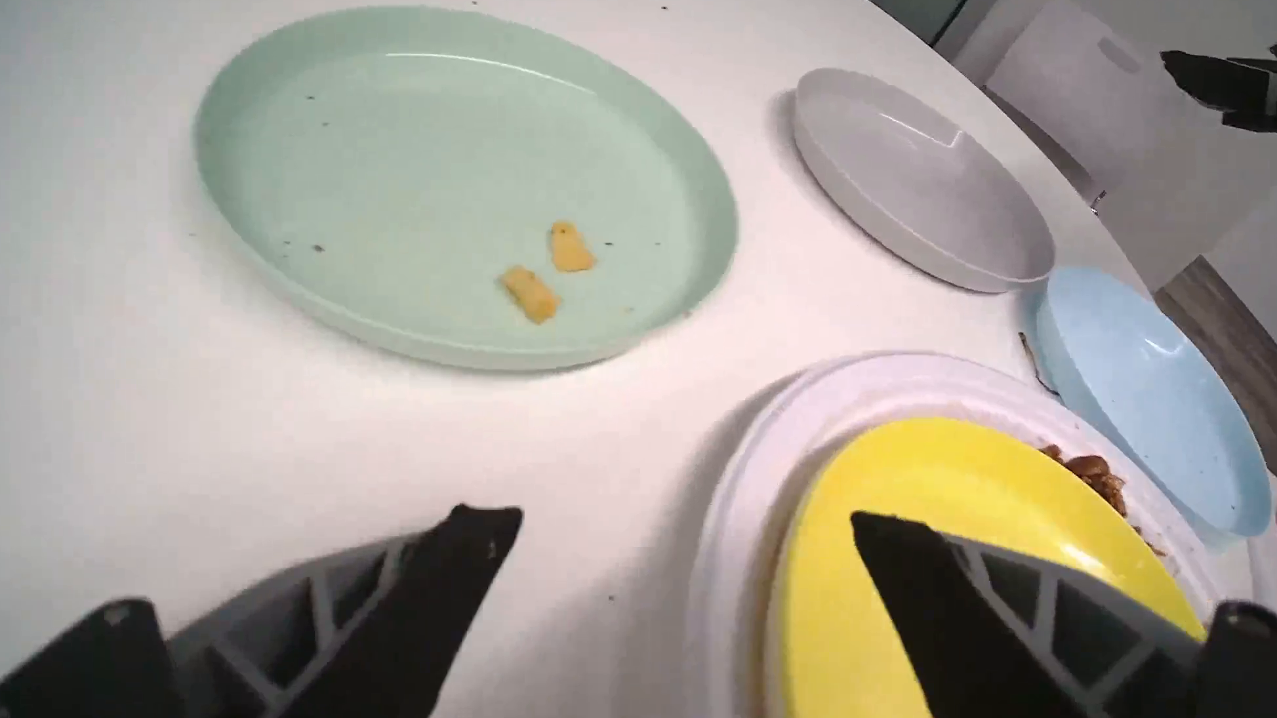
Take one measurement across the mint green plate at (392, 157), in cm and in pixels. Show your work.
Actual size ≈ 18.1 cm
Edge pixels: (198, 114), (727, 264)
Size in pixels = sqrt((727 - 198)^2 + (264 - 114)^2) = 550 px
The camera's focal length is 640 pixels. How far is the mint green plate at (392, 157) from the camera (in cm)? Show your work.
Distance = focal length * actual size / size in pixels = 640 * 18.1 / 550 = 21.1 cm
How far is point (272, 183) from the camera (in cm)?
19.1
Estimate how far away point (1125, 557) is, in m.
0.215
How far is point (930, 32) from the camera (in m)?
1.742
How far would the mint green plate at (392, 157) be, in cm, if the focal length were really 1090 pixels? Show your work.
Distance = focal length * actual size / size in pixels = 1090 * 18.1 / 550 = 35.9 cm
